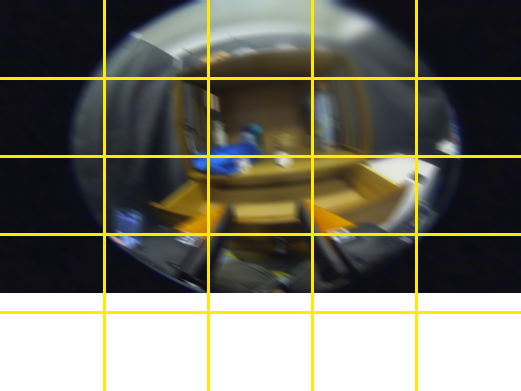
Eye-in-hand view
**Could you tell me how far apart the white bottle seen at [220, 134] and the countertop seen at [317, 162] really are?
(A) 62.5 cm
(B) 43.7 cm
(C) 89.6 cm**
B

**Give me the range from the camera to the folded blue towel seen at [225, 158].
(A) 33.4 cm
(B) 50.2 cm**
A

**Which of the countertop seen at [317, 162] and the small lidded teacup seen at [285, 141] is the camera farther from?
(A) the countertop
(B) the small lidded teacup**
B

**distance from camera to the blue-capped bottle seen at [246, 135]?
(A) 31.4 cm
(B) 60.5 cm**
B

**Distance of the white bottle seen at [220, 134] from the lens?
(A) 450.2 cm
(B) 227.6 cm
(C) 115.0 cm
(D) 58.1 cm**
D

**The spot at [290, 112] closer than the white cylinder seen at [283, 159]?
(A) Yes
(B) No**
B

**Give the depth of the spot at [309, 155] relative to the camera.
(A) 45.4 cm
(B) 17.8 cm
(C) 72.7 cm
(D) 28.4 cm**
A

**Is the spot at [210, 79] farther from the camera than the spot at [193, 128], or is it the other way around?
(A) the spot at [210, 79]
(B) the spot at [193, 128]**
B

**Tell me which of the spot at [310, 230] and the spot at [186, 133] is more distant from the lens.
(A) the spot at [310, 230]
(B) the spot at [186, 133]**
B

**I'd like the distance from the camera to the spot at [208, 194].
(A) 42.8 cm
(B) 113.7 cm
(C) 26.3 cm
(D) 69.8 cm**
A

